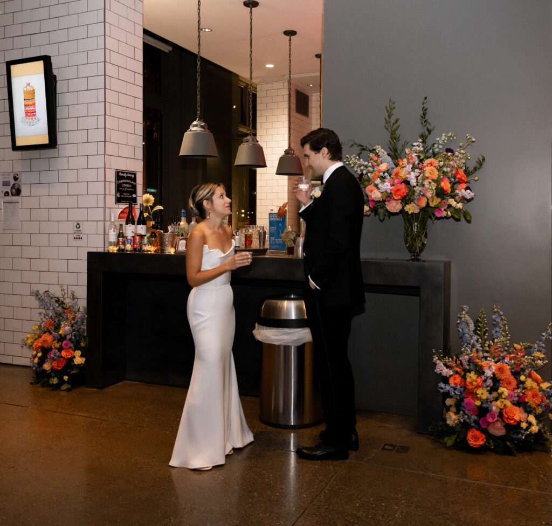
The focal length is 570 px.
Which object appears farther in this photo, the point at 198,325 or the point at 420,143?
the point at 420,143

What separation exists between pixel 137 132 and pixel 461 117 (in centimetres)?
283

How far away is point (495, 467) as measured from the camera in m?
3.01

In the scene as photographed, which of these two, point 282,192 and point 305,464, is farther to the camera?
point 282,192

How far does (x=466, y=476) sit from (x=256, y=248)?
2.64 metres

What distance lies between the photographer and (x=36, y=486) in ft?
9.11

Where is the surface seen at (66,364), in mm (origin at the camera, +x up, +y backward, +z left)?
(-819, -4652, 1697)

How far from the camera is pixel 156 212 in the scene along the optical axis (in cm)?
824

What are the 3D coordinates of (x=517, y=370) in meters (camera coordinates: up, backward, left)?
(-0.62, -3.33, -1.40)

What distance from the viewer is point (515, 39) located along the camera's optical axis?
3.57 m

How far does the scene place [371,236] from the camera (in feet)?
13.1

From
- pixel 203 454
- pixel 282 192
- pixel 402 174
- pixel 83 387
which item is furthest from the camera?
pixel 282 192

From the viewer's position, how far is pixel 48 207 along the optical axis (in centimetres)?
508

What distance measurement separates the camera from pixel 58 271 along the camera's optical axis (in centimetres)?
504

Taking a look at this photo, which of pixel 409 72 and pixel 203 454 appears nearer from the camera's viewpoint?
pixel 203 454

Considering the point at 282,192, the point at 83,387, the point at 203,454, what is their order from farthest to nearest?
the point at 282,192 → the point at 83,387 → the point at 203,454

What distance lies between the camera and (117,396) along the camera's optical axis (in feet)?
14.3

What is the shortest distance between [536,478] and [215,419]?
164 cm

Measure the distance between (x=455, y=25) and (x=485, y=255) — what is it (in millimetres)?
1504

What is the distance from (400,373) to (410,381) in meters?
0.08

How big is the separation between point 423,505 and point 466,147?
7.29 feet

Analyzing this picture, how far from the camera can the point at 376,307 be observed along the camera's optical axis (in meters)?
4.00

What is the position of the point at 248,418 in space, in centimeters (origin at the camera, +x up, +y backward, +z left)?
(-104, -383, 19)
